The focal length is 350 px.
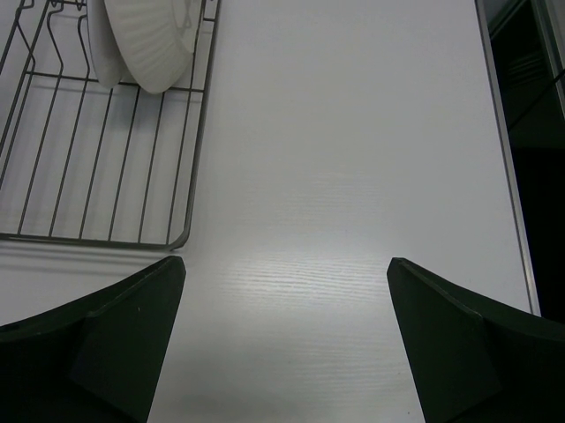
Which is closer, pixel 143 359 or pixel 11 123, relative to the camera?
pixel 143 359

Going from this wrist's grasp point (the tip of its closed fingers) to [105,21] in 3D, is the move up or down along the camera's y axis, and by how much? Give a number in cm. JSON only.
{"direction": "up", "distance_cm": 18.4}

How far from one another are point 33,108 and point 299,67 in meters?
0.330

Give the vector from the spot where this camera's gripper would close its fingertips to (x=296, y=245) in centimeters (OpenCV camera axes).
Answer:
(1.1, 1.2, 24.9)

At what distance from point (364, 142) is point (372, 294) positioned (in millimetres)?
191

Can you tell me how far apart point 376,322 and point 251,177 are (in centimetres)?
21.9

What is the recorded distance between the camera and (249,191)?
1.341ft

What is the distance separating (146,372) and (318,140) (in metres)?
0.366

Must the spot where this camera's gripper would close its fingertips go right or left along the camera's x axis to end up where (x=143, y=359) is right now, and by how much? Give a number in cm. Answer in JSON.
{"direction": "left", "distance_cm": 4.3}

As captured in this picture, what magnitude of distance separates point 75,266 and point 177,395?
171 millimetres

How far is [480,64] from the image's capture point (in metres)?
0.501

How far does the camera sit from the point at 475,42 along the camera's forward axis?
0.511 metres

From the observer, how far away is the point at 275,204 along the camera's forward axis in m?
0.408

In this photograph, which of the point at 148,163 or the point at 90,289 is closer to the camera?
the point at 90,289

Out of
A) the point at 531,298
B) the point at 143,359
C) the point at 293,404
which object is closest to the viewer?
the point at 143,359

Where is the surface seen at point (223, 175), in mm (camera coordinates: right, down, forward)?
(-77, -47, 410)

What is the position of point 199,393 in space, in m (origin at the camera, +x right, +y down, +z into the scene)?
(-0.090, 0.178, 0.346)

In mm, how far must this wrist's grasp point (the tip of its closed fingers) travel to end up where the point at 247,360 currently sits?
250

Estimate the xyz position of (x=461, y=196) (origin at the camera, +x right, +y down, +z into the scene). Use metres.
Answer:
(0.219, -0.025, 0.440)

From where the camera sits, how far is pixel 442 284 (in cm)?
10.8

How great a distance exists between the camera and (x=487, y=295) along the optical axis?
16.09 inches

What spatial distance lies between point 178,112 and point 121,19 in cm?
15.7

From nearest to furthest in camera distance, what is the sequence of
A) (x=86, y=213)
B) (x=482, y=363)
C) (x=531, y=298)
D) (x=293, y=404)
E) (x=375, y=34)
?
(x=482, y=363)
(x=293, y=404)
(x=86, y=213)
(x=531, y=298)
(x=375, y=34)

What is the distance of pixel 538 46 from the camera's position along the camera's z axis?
655mm

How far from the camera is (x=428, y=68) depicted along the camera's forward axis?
48.8 cm

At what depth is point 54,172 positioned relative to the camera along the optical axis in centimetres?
38.7
